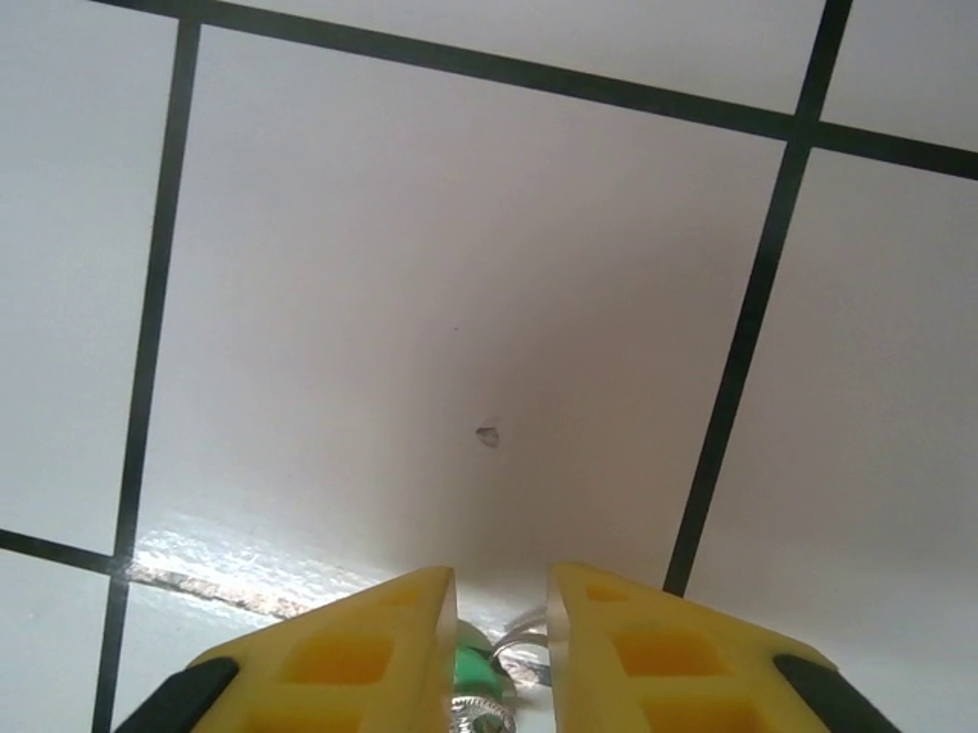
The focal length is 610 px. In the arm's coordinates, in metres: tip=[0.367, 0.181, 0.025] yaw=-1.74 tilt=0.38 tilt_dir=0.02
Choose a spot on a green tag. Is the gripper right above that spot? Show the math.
Green tag: pixel (489, 672)
Spot straight below the gripper: (507, 560)
Offset right in the picture ≈ -0.004 m
Offset up in the picture ≈ -0.021 m
Picture right, in the arm's axes = (cos(yaw), sin(yaw)) = (cos(-1.74), sin(-1.74)) = (-0.168, -0.986)
Picture up, in the arm's axes = (-sin(yaw), cos(yaw)) = (0.986, -0.168)
Move = offset right × picture right + offset up × picture up = -0.004 × (-0.168, -0.986) + (-0.021) × (0.986, -0.168) = (-0.020, 0.007) m
Goal = tip + move = (0.367, 0.181) + (-0.020, 0.007) = (0.347, 0.188) m
Length of the move = √((-0.020)² + 0.007²) = 0.021 m
Lined up (within 0.02 m)? 0.021 ≥ 0.02, so no
